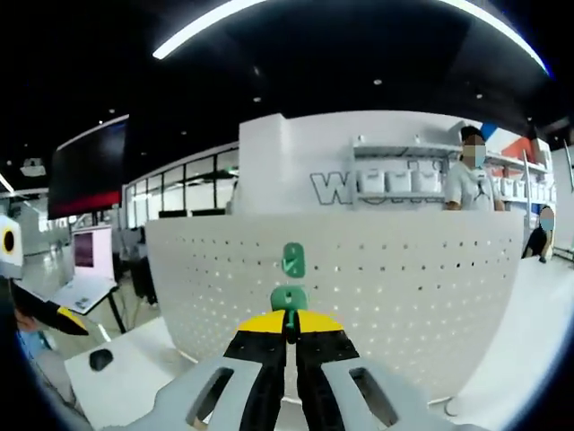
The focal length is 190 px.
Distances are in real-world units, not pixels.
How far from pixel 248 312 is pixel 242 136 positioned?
294.6cm

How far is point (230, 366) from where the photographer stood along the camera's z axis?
50mm

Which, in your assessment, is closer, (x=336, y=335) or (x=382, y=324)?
(x=336, y=335)

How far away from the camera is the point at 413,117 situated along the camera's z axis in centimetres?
205.8

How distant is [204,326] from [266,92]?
2.560m

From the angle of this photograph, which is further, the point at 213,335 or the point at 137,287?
the point at 137,287

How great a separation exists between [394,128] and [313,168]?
1.368 m

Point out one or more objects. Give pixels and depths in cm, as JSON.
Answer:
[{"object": "pegboard", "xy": [386, 278], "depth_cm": 19.2}, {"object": "green hook", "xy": [289, 298], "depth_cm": 12.7}]

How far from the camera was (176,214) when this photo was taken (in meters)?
2.641

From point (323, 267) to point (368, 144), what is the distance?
206.4 centimetres

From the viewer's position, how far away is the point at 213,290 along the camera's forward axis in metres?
0.282

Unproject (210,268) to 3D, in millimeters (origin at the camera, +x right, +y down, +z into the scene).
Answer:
(-128, 73, 279)

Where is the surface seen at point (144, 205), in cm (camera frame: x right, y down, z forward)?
(-440.7, -52.3, 450.8)

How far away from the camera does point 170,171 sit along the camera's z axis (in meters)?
4.207

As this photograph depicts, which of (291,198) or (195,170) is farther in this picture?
(195,170)

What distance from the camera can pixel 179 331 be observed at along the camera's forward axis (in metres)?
0.350

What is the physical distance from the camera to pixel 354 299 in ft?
0.676

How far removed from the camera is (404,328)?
0.607 feet
